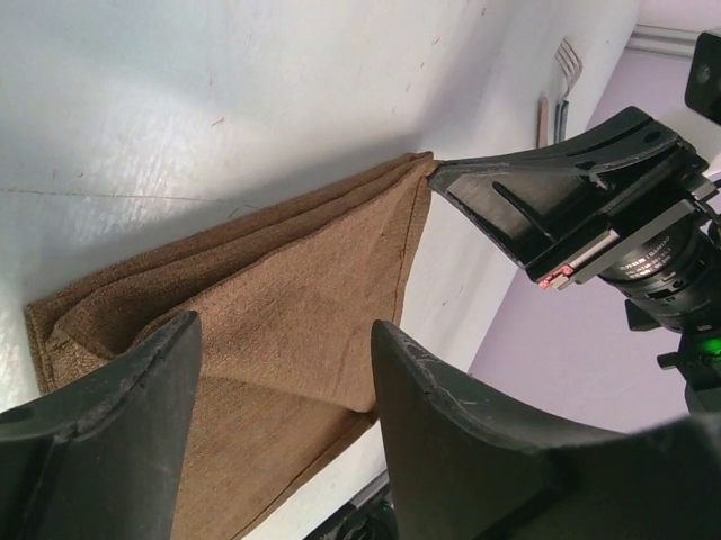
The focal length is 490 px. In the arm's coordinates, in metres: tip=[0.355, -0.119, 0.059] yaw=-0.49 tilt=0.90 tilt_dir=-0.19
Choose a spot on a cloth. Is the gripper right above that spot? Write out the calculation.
Cloth: pixel (290, 276)
Going straight down, the gripper lands at: (189, 274)
Gap right in the image: about 0.050 m
Gap up in the image: about -0.028 m
Image right, in the arm's axes = (cos(yaw), sin(yaw)) = (cos(-0.49), sin(-0.49)) = (0.882, -0.471)
Image up, in the arm's axes = (-sin(yaw), cos(yaw)) = (0.471, 0.882)
Move = gap right * image right + gap up * image up = 0.050 * (0.882, -0.471) + (-0.028) * (0.471, 0.882) = (0.031, -0.048) m
Target = tip + move = (0.355, -0.119) + (0.031, -0.048) = (0.386, -0.167) m
Distance to move = sqrt(0.031^2 + (-0.048)^2) = 0.057 m
Lined up (within 0.02 m)? 0.057 >= 0.02, so no
